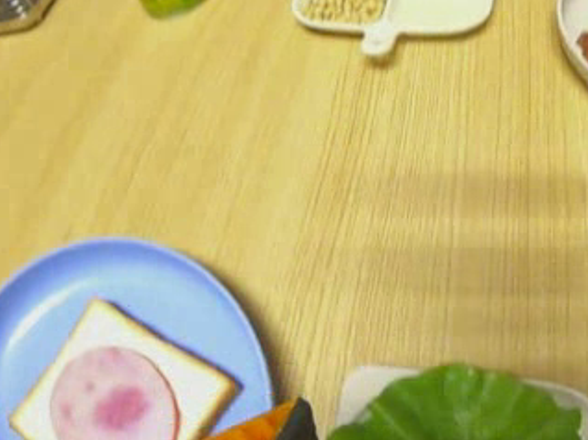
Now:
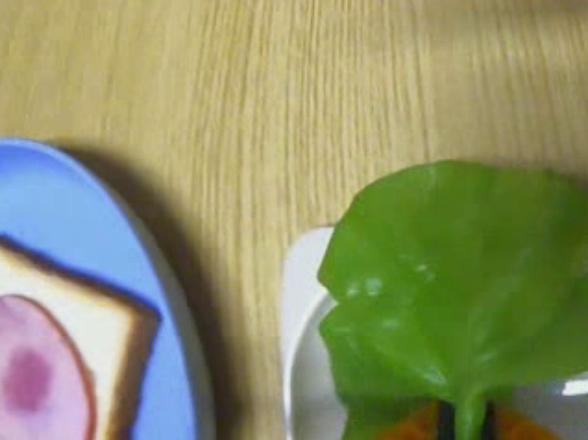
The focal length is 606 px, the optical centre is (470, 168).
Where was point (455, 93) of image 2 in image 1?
[468, 300]
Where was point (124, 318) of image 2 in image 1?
[219, 385]
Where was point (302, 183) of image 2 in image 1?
[361, 332]
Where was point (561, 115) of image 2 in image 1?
[530, 316]
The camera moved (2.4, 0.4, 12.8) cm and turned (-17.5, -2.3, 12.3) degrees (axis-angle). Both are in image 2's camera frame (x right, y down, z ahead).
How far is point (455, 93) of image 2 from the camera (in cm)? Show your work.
Same point in image 1: (468, 300)
Lens distortion: too large to triangulate
Depth by eye ≈ 21.6 cm
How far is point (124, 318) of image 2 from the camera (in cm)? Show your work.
Same point in image 1: (219, 385)
Lens distortion: too large to triangulate
Depth by eye ≈ 17.9 cm
